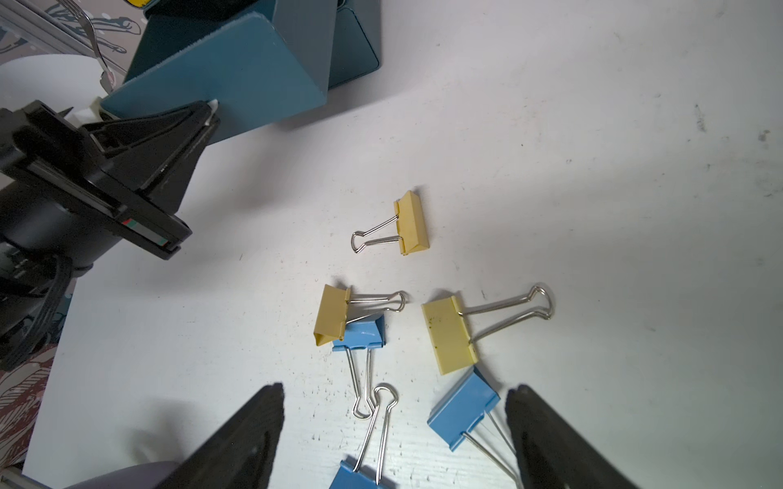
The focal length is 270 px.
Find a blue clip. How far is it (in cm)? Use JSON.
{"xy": [471, 399], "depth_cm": 20.0}
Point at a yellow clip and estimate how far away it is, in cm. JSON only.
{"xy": [409, 214], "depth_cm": 25.5}
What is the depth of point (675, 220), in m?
0.190
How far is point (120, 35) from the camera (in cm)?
56.6
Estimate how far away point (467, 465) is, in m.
0.203
